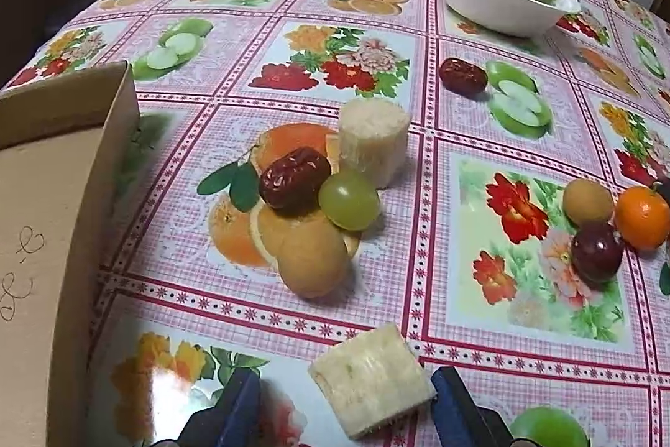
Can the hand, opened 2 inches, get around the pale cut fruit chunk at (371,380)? Yep.
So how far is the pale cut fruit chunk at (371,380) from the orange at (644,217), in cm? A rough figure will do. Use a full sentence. The estimated distance from the orange at (644,217) to the pale cut fruit chunk at (371,380) is 17 centimetres.
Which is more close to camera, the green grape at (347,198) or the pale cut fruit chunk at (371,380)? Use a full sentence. The green grape at (347,198) and the pale cut fruit chunk at (371,380) differ in depth, and the closer of them is the pale cut fruit chunk.
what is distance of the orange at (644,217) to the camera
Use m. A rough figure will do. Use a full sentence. Measured from the camera, the orange at (644,217) is 0.15 metres away.
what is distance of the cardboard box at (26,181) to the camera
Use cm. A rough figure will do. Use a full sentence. Measured from the camera, the cardboard box at (26,181) is 15 centimetres away.
